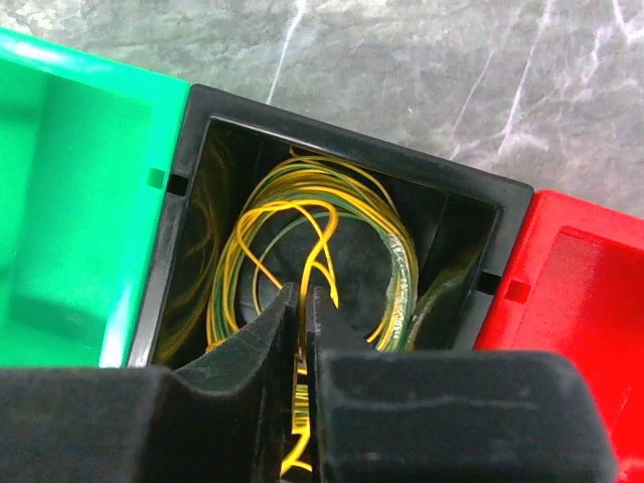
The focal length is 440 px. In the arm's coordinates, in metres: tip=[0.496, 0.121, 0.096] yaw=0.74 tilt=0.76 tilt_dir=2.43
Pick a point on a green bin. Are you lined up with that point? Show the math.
Green bin: pixel (33, 126)
Spot straight below the gripper: (328, 258)
Offset right in the image ≈ -0.157 m
Offset up in the image ≈ 0.069 m
Image right, in the arm's axes = (cos(yaw), sin(yaw)) = (cos(0.74), sin(0.74)) = (0.738, 0.674)
Image up, in the arm's axes = (-sin(yaw), cos(yaw)) = (-0.674, 0.738)
Move = offset right × image right + offset up × image up = -0.157 × (0.738, 0.674) + 0.069 × (-0.674, 0.738) = (-0.162, -0.055) m
Target = tip + move = (0.496, 0.121) + (-0.162, -0.055) = (0.334, 0.066) m
Distance to move = √((-0.162)² + (-0.055)²) = 0.171 m
Lined up (within 0.02 m)? 0.171 ≥ 0.02, so no
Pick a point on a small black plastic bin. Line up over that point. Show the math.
Small black plastic bin: pixel (469, 218)
Spot straight below the gripper: (328, 258)
Offset right in the image ≈ 0.061 m
Offset up in the image ≈ 0.023 m
Image right, in the arm's axes = (cos(yaw), sin(yaw)) = (cos(0.74), sin(0.74)) = (0.738, 0.674)
Image up, in the arm's axes = (-sin(yaw), cos(yaw)) = (-0.674, 0.738)
Move = offset right × image right + offset up × image up = 0.061 × (0.738, 0.674) + 0.023 × (-0.674, 0.738) = (0.030, 0.058) m
Target = tip + move = (0.496, 0.121) + (0.030, 0.058) = (0.526, 0.179) m
Distance to move = √(0.030² + 0.058²) = 0.065 m
Lined up before moving (within 0.02 m)? 0.065 ≥ 0.02, so no
